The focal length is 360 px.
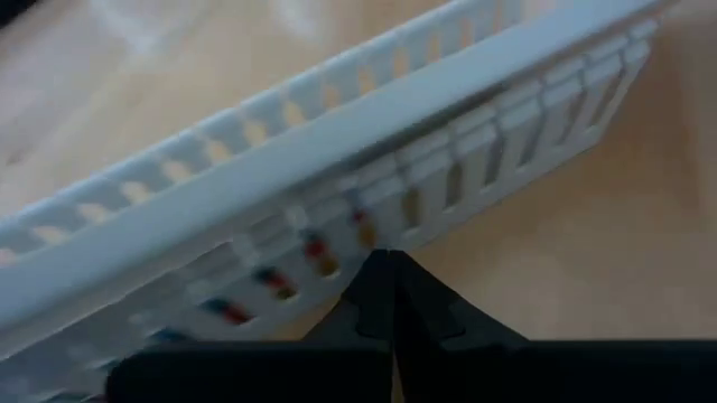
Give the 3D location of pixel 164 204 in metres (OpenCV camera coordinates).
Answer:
(-0.039, 0.000, 0.071)

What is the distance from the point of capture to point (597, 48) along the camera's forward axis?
0.315ft

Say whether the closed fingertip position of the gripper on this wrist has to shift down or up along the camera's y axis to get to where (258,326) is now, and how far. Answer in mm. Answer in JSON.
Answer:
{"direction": "down", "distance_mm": 19}

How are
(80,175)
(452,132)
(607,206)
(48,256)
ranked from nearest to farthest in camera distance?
(48,256) → (452,132) → (607,206) → (80,175)

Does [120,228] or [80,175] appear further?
[80,175]

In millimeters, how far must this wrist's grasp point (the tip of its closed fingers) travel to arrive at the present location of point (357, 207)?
27

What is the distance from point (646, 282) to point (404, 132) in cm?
8.6

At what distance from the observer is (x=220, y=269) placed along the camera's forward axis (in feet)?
0.277

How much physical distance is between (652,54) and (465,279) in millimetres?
131

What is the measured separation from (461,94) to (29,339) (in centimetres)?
10.2

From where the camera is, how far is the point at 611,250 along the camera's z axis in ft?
0.363

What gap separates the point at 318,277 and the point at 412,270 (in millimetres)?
32

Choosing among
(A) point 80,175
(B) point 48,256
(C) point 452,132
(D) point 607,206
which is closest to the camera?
(B) point 48,256

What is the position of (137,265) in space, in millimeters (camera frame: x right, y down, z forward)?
(-44, 12, 70)

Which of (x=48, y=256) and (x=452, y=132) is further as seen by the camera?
(x=452, y=132)

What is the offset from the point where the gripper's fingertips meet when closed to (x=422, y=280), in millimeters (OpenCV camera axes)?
(4, -2, -26)

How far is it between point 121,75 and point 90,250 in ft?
0.681

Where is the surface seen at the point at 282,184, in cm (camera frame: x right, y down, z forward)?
(-1.6, -0.4, 7.3)

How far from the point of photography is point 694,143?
0.410 ft

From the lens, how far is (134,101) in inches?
8.15

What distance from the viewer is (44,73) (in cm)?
25.0

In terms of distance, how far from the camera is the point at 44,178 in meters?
0.183

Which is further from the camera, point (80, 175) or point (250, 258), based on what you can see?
point (80, 175)

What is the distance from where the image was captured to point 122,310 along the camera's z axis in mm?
79

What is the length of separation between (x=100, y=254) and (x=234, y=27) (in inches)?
8.17

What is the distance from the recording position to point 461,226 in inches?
4.90

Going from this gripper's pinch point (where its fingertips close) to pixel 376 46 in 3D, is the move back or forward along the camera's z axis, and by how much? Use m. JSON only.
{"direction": "forward", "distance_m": 0.036}
